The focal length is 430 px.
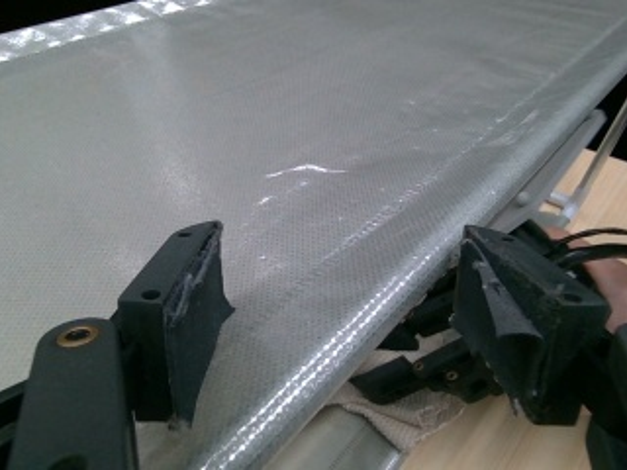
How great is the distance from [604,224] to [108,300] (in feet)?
1.380

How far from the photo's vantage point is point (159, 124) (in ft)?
0.814

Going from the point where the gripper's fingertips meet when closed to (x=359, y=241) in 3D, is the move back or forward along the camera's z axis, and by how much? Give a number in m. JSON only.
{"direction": "forward", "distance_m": 0.056}

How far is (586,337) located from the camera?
72 millimetres

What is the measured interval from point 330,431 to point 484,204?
17.8 centimetres

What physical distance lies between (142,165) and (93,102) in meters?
0.087

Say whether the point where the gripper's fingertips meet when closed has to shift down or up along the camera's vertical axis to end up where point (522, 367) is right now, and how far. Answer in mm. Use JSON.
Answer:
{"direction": "down", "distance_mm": 23}

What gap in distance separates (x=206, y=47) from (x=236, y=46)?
0.074 feet

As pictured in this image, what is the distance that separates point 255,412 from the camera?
0.274 feet

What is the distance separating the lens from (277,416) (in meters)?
0.084

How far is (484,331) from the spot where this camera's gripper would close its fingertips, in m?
0.040

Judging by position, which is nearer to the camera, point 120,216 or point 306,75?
point 120,216

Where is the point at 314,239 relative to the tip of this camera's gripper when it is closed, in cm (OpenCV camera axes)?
(-0.7, 0.0, 6.0)

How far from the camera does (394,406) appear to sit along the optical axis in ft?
0.872

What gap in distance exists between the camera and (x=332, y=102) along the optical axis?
10.11 inches

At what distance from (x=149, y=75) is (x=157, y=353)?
0.271 m

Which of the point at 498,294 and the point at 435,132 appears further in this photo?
the point at 435,132

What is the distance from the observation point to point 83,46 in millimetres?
335

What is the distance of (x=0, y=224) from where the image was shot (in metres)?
0.194

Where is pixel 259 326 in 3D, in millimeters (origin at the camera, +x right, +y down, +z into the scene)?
(-15, 25, 119)

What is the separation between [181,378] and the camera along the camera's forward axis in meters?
0.077

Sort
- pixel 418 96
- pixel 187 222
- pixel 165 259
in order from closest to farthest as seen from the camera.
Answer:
pixel 165 259 → pixel 187 222 → pixel 418 96

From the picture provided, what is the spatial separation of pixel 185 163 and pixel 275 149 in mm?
48

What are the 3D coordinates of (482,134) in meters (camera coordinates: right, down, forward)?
(0.087, -0.052, 0.219)

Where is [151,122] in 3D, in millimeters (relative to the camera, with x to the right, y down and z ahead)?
(-96, -67, 251)

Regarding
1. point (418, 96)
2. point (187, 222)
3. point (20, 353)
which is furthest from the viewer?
point (418, 96)
